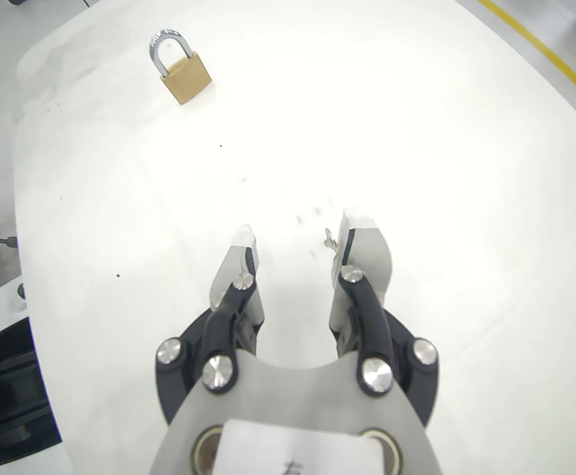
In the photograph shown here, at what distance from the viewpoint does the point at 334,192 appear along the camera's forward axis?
0.18m

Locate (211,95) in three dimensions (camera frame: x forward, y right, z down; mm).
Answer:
(226, -89, -143)

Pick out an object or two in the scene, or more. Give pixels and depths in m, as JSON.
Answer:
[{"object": "padlock", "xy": [186, 78], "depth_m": 0.211}, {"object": "small key", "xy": [330, 244], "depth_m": 0.172}]

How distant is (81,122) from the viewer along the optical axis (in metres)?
0.24

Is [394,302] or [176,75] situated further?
[176,75]

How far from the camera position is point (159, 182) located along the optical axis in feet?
0.67

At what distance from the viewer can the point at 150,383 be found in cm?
16.1

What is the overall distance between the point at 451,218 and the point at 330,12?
0.27 m

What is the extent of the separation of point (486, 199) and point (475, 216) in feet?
0.06

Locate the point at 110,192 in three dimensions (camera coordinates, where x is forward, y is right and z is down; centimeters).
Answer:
(20.9, -18.9, -3.6)

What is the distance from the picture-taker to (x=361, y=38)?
226 millimetres

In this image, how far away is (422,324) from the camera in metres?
0.15

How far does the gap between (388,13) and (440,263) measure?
0.29 meters

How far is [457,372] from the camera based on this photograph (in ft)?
0.47

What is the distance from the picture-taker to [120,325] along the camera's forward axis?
0.17m

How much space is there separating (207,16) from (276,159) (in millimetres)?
249

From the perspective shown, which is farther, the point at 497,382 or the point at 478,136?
the point at 478,136

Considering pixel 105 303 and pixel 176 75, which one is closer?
pixel 105 303
